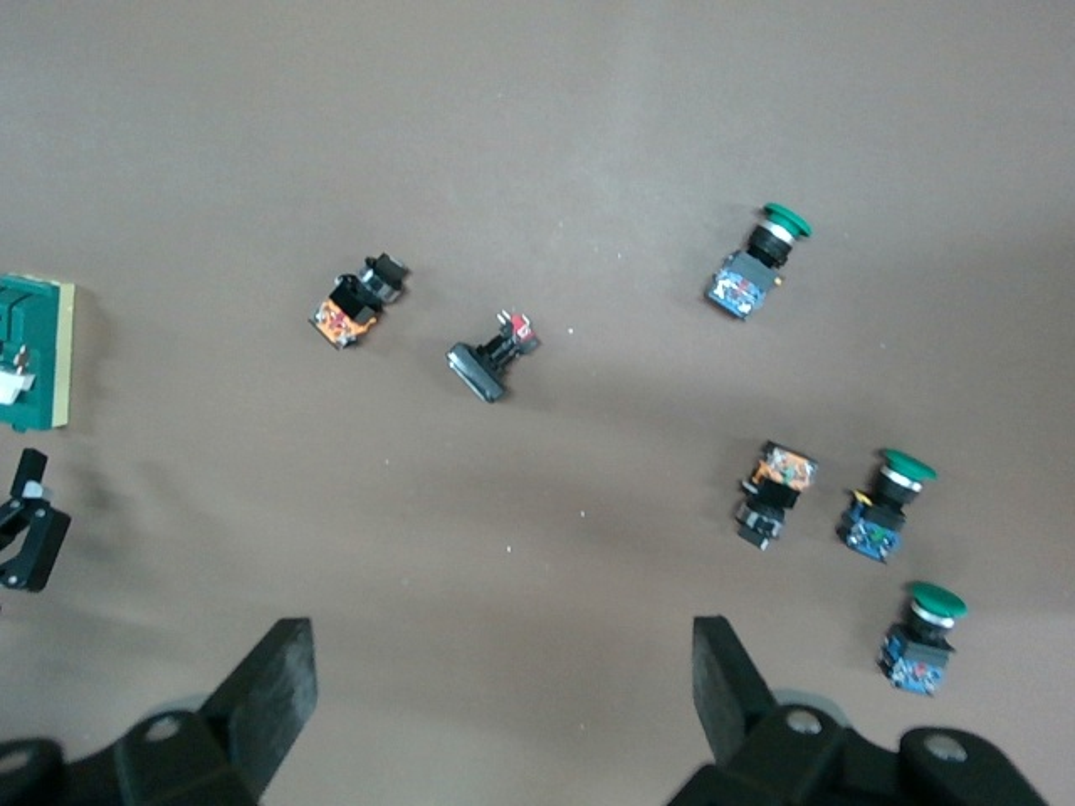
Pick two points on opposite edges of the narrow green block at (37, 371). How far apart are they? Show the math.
Real size ≈ 12.0 cm
Edges: (37, 279), (37, 429)
Size in the image = 429 - 279 = 150 px
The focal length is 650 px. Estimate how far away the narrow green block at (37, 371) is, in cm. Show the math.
Depth = focal length × real size / size in the image = 650 × 12.0 / 150 = 52.0 cm
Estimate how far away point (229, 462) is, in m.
0.54
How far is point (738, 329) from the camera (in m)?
0.48
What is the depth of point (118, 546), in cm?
56.7
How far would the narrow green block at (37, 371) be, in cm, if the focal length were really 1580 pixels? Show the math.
Depth = focal length × real size / size in the image = 1580 × 12.0 / 150 = 126.4 cm
